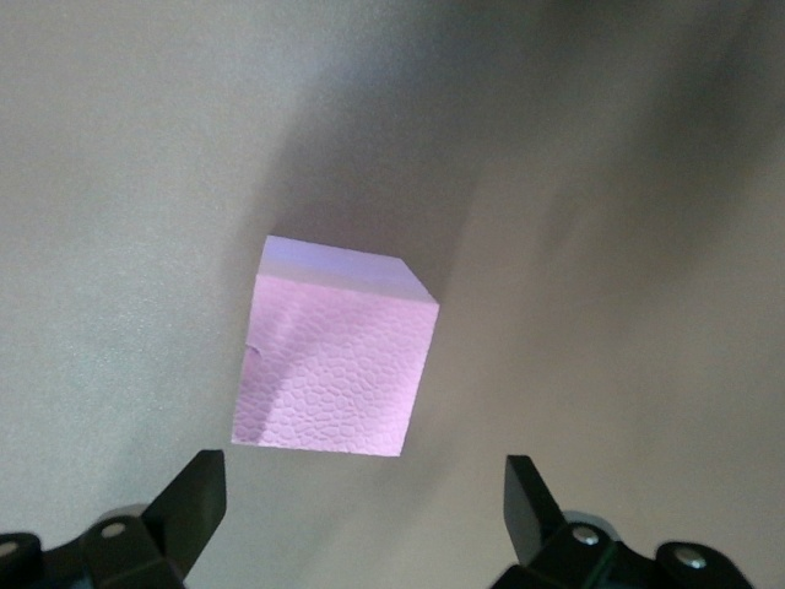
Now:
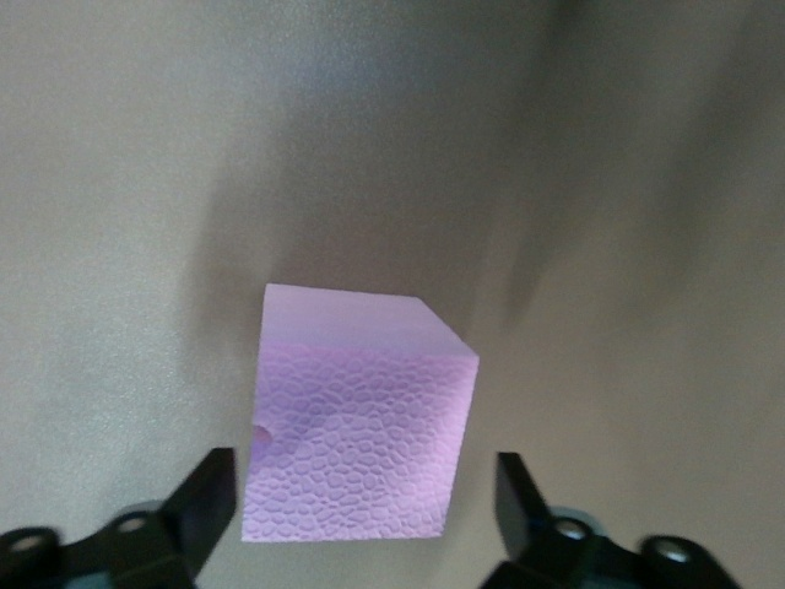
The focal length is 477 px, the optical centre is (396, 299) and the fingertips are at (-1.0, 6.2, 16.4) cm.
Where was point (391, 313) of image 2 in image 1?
[374, 268]
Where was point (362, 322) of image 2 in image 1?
[347, 271]
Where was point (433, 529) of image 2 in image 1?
[392, 449]
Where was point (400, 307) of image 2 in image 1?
[382, 263]
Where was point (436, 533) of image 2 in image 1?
[394, 453]
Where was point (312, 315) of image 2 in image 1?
[305, 262]
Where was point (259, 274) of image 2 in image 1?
[262, 228]
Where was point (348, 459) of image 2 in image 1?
[323, 382]
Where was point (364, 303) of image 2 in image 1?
[351, 258]
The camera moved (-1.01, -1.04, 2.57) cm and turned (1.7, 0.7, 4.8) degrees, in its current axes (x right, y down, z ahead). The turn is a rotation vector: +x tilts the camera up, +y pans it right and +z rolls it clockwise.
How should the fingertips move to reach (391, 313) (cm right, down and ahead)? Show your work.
Match in image 1: (374, 268)
Lens distortion: small
Without the rotation = (374, 268) rotated by (-1.7, -0.7, -4.8) degrees = (366, 284)
Shift in y = 284 - 313 = -29 px
Pixels from centre = 284 - 299 = -15 px
Depth = (focal length × move down - pixels from centre × move ahead) / shift = (477 × (-1.04) - (-15) × 2.57) / (-29) = (-496.08 - (-38.55)) / (-29) = -457.53 / (-29) = 15.8 cm
Right of the camera = (x - centre x) × depth / focal length = (391 - 396) × 15.8 / 477 = -0.2 cm
Down from the camera = (y - centre y) × depth / focal length = (313 - 299) × 15.8 / 477 = 0.5 cm
From the fingertips = (right, down, depth) - fingertips = (-0.2, 0.5, 15.8) - (-1.0, 6.2, 16.4) = (0.8, -5.7, -0.6) cm
Is that point where the fingertips would close? no
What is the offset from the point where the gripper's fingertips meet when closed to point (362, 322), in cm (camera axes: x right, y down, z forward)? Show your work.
Match in image 1: (347, 271)
Lens distortion: small
Without the rotation = (347, 271) rotated by (-1.7, -0.7, -4.8) degrees = (340, 290)
Shift in y = 290 - 322 = -32 px
Pixels from centre = 290 - 299 = -9 px
Depth = (focal length × move down - pixels from centre × move ahead) / shift = (477 × (-1.04) - (-9) × 2.57) / (-32) = (-496.08 - (-23.13)) / (-32) = -472.95 / (-32) = 14.8 cm
Right of the camera = (x - centre x) × depth / focal length = (362 - 396) × 14.8 / 477 = -1.1 cm
Down from the camera = (y - centre y) × depth / focal length = (322 - 299) × 14.8 / 477 = 0.7 cm
From the fingertips = (right, down, depth) - fingertips = (-1.1, 0.7, 14.8) - (-1.0, 6.2, 16.4) = (-0.1, -5.5, -1.6) cm
Is that point where the fingertips would close? no
